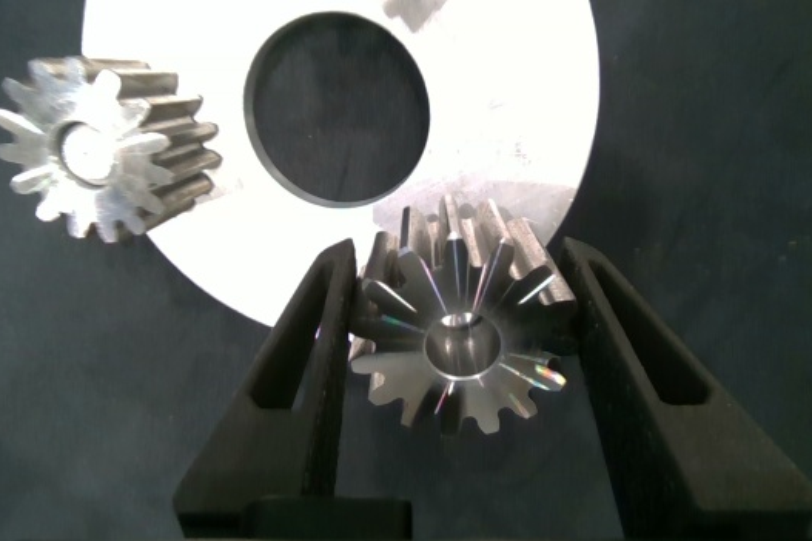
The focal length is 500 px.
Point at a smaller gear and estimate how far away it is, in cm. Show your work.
Position in the image: (107, 148)
Opposite edges: (99, 234), (111, 60)
Span in the image = √((111 − 99)² + (234 − 60)²) = 174 px
Actual span ≈ 4.0 cm
Depth = focal length × actual span ÷ span in the image = 500 × 4.0 ÷ 174 = 11.5 cm
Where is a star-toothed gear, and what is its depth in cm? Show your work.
Position in the image: (467, 295)
Opposite edges: (357, 302), (550, 326)
Span in the image = √((550 − 357)² + (326 − 302)²) = 194 px
Actual span ≈ 4.0 cm
Depth = focal length × actual span ÷ span in the image = 500 × 4.0 ÷ 194 = 10.3 cm
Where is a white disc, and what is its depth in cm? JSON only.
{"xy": [504, 54], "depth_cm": 12.6}
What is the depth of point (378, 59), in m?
0.134
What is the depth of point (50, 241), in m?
0.163
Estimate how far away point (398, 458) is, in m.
0.184
